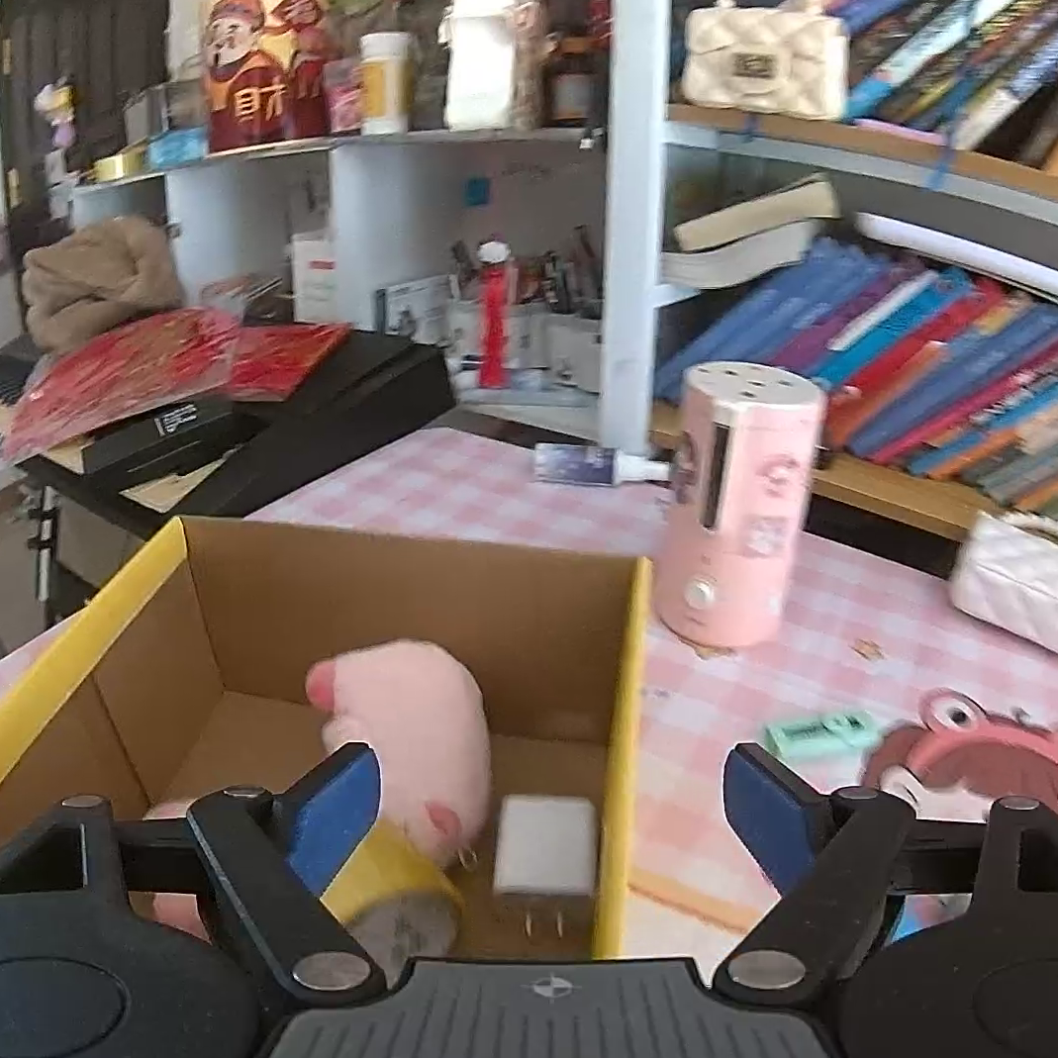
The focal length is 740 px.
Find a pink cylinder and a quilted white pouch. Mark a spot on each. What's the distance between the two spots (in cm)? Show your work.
Pink cylinder: at (742, 508), depth ≈ 39.5 cm
Quilted white pouch: at (1031, 583), depth ≈ 43.0 cm
Offset across the image ≈ 23.0 cm
Depth offset = 43.0 - 39.5 = 3.5 cm
Total distance = sqrt(offset across the image^2 + depth offset^2) = sqrt(23.0^2 + 3.5^2) = 23.3 cm
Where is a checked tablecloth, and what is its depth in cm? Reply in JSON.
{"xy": [772, 715], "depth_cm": 40.3}
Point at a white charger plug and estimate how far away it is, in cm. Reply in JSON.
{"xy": [546, 846], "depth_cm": 29.4}
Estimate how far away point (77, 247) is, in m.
0.91
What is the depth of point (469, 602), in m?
0.34
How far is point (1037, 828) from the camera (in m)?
0.07
